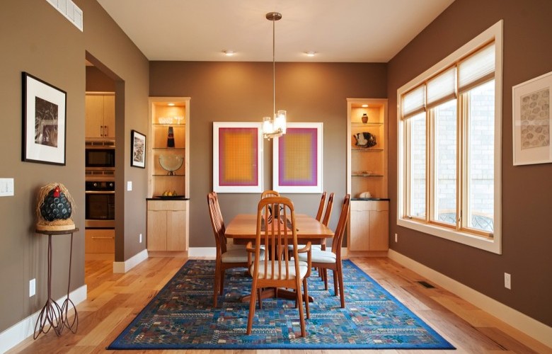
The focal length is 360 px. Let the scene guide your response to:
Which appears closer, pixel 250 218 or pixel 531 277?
pixel 531 277

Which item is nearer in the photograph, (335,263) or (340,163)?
(335,263)

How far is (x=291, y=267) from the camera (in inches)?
109

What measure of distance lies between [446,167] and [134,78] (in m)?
4.22

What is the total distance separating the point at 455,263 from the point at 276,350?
7.42 feet

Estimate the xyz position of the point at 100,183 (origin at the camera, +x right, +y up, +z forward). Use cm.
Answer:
(-254, -10, 514)

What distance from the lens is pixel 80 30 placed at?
3393mm

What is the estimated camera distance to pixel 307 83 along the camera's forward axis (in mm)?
5715

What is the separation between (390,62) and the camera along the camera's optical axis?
563 centimetres

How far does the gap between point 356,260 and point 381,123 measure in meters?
2.24

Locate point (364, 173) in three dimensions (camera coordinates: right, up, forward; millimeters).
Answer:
(1442, 63, 5770)

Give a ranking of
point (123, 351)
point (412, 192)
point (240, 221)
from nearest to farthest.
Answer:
point (123, 351), point (240, 221), point (412, 192)

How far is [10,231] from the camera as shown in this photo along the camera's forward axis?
8.03ft

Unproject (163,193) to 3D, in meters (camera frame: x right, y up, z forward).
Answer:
(-1.81, -0.27, 5.73)

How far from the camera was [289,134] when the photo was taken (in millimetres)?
5660

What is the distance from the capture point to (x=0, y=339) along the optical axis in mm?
2322

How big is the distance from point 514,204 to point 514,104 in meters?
0.80

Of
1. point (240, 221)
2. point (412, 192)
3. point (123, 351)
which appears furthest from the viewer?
point (412, 192)

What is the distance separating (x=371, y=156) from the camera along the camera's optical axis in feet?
19.2

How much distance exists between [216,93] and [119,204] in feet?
7.50

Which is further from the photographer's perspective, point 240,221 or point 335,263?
point 240,221

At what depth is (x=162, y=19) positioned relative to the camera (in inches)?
165

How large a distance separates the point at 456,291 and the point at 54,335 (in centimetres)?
364
